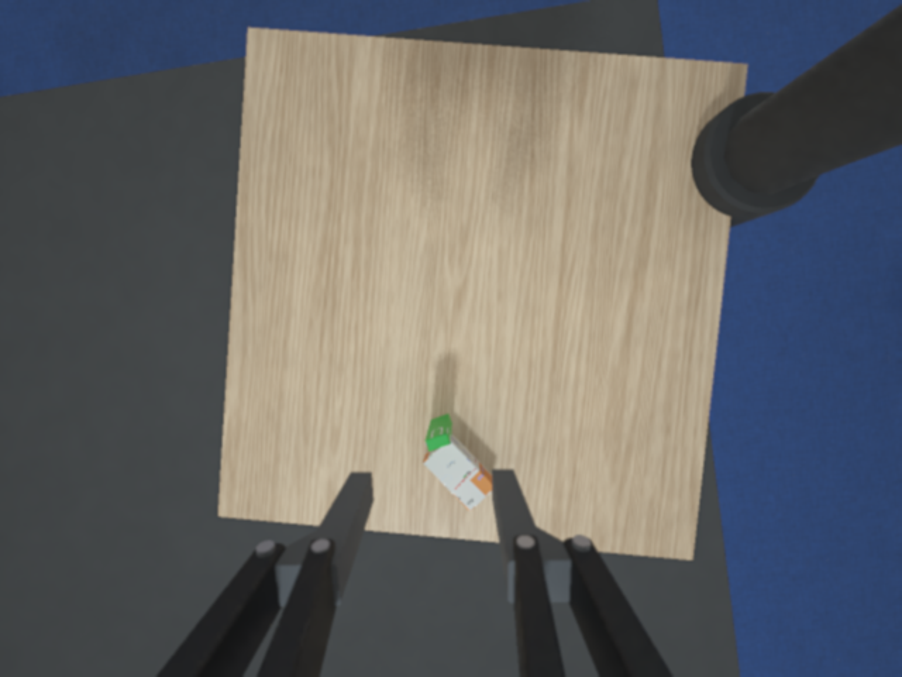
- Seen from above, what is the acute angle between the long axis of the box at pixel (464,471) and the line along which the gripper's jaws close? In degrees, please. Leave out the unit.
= 48
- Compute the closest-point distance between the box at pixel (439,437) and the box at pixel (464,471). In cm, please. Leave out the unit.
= 0.6
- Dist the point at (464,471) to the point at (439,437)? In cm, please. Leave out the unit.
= 5.5
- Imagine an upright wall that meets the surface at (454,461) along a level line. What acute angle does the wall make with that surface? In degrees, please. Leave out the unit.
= 90
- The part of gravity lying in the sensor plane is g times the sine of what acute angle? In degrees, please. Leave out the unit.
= 2
